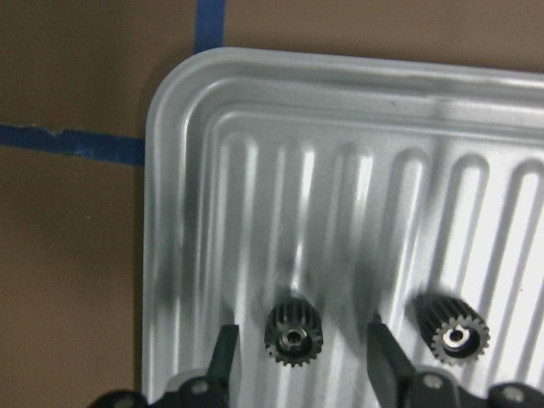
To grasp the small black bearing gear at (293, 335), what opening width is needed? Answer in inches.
Around 0.8 inches, I'd say.
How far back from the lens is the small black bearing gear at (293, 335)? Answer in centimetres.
Looks like 14.6 centimetres.
